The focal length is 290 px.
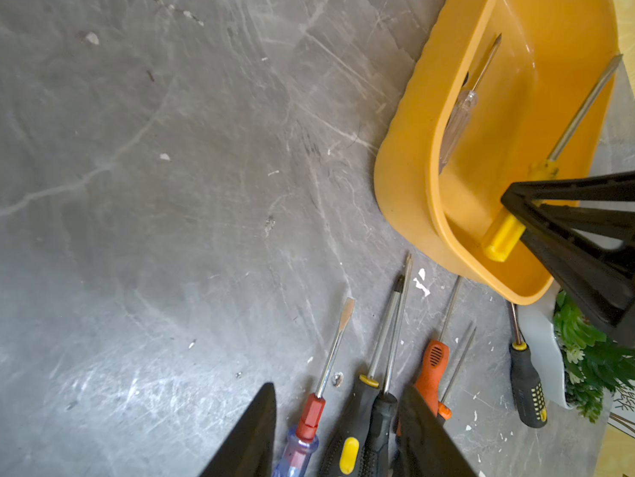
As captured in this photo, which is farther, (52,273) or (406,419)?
(52,273)

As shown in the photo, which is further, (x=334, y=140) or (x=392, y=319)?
(x=392, y=319)

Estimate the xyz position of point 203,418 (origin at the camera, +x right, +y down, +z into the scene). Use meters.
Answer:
(-0.062, 0.093, 0.162)

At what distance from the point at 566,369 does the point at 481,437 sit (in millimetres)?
114

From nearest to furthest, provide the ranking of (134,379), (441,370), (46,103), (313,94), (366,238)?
(46,103)
(134,379)
(313,94)
(366,238)
(441,370)

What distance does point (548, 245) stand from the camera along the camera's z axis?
160mm

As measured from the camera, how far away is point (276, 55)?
163 millimetres

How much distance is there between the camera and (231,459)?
0.216ft

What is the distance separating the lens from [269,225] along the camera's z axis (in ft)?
0.56

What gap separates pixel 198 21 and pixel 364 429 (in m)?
0.24

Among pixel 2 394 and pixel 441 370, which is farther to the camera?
pixel 441 370

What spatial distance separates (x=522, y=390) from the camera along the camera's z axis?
0.995ft

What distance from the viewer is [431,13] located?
0.21 meters

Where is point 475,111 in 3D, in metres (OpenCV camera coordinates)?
(0.141, -0.105, 0.246)

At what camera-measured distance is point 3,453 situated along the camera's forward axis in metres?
0.13

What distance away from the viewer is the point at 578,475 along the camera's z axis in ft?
1.47

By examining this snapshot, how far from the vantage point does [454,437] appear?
0.28m

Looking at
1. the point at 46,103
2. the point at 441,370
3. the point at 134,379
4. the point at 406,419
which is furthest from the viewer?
the point at 441,370

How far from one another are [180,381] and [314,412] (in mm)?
81

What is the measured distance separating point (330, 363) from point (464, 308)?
0.508 feet

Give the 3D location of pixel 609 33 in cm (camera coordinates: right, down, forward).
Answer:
(24.3, -15.9, 22.3)

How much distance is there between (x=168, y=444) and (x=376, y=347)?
5.34 inches

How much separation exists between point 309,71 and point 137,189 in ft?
0.37
